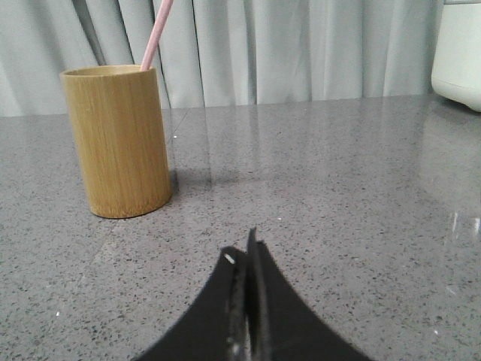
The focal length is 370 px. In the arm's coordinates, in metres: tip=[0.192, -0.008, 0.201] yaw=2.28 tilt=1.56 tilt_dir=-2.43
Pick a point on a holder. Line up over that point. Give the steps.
Holder: pixel (119, 139)
Spot straight below the gripper: below the image
Error right in the image ≈ -0.106 m
Error up in the image ≈ 0.208 m
Image right, in the arm's axes = (cos(yaw), sin(yaw)) = (cos(2.28), sin(2.28)) = (-0.651, 0.759)
Image up, in the arm's axes = (-sin(yaw), cos(yaw)) = (-0.759, -0.651)
Move = error right × image right + error up × image up = -0.106 × (-0.651, 0.759) + 0.208 × (-0.759, -0.651) = (-0.089, -0.216) m
Target = tip + move = (0.192, -0.008) + (-0.089, -0.216) = (0.103, -0.224) m
Length of the move = √((-0.089)² + (-0.216)²) = 0.234 m
Lined up to begin with (within 0.02 m)? 0.234 ≥ 0.02, so no
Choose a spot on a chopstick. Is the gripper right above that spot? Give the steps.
Chopstick: pixel (157, 34)
Spot straight below the gripper: below the image
Error right in the image ≈ -0.065 m
Error up in the image ≈ 0.235 m
Image right, in the arm's axes = (cos(yaw), sin(yaw)) = (cos(2.28), sin(2.28)) = (-0.651, 0.759)
Image up, in the arm's axes = (-sin(yaw), cos(yaw)) = (-0.759, -0.651)
Move = error right × image right + error up × image up = -0.065 × (-0.651, 0.759) + 0.235 × (-0.759, -0.651) = (-0.136, -0.202) m
Target = tip + move = (0.192, -0.008) + (-0.136, -0.202) = (0.056, -0.210) m
Length of the move = √((-0.136)² + (-0.202)²) = 0.244 m
Lined up (within 0.02 m)? 0.244 ≥ 0.02, so no
